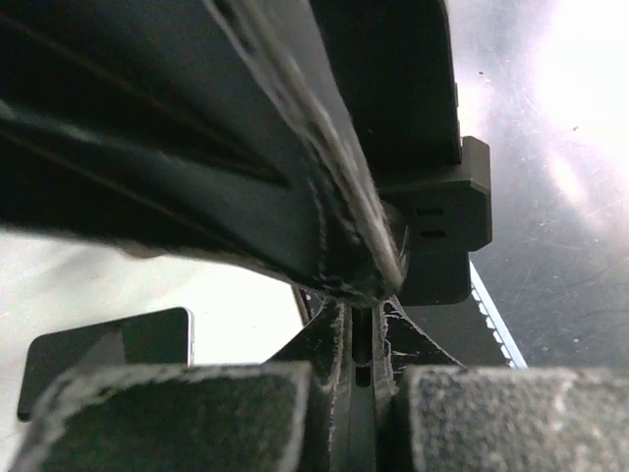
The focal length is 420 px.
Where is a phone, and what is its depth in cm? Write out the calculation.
Location: (147, 338)
Edge pixels: (23, 382), (191, 322)
Size in pixels = √((191 − 23)² + (382 − 322)²) = 178 px
Actual size ≈ 15.4 cm
Depth = focal length × actual size ÷ size in pixels = 420 × 15.4 ÷ 178 = 36.3 cm
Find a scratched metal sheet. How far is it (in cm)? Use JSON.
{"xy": [622, 93], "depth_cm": 35.5}
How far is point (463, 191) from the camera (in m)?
0.11
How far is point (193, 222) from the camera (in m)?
0.07
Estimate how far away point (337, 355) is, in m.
0.08
